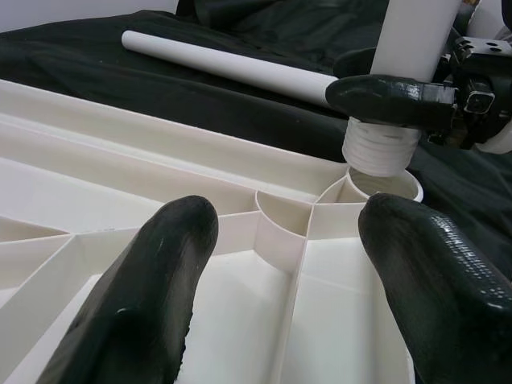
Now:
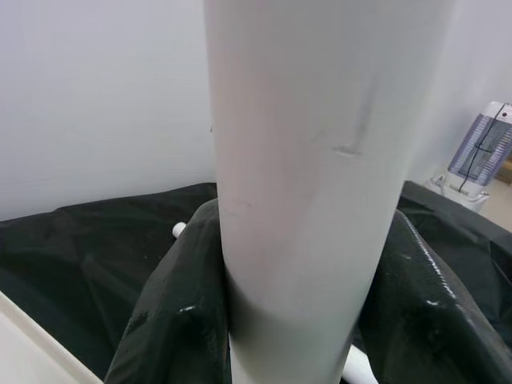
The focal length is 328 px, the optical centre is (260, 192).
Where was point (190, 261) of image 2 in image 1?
on the gripper
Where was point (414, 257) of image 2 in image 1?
on the gripper
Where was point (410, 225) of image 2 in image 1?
on the gripper
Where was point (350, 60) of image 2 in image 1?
out of view
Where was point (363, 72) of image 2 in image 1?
out of view
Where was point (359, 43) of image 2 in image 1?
out of view
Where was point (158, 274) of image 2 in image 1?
on the gripper
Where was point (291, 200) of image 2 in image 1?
out of view
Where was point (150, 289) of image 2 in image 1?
on the gripper
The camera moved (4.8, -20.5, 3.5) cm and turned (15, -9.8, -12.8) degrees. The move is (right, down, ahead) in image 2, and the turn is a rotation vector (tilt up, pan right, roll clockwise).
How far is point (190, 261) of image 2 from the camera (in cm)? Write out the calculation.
Same point in image 1: it moves with the camera, so can't triangulate
Depth by eye ~ 6.2 cm
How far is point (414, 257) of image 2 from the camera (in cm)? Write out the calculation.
Same point in image 1: it moves with the camera, so can't triangulate
Depth by eye ~ 6.1 cm
